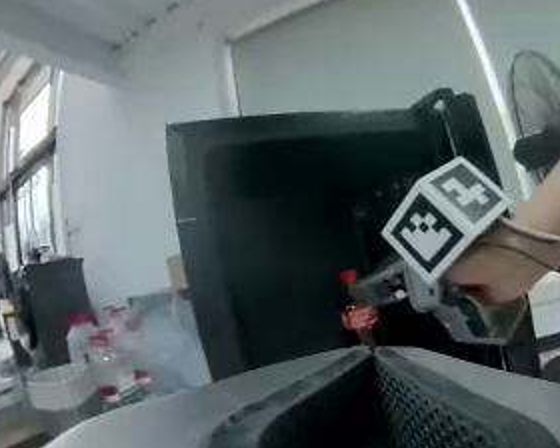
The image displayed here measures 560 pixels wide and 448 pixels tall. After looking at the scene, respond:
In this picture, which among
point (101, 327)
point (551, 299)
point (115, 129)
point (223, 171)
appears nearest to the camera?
point (223, 171)

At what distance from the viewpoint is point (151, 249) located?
2497 millimetres

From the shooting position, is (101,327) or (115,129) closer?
(101,327)

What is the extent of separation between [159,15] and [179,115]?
1176 mm

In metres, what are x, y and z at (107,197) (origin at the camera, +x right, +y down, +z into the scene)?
(-1.615, -0.224, 2.767)

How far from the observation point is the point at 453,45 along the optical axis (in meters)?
1.562

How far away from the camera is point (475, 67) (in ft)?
4.965

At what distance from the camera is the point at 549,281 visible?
124.8 centimetres

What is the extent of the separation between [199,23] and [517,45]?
245.7cm

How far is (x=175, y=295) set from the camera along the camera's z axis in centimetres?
185.4

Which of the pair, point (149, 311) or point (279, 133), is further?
point (149, 311)

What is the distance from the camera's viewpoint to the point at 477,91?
60.10 inches

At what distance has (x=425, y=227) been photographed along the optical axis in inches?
9.26

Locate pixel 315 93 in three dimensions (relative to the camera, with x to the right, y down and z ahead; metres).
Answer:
(0.220, -0.929, 2.019)

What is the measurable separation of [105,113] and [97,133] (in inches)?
8.30

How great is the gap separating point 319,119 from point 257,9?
2.266 metres

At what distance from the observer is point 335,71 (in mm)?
1943

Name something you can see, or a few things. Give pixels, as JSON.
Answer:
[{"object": "fridge", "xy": [277, 229]}]
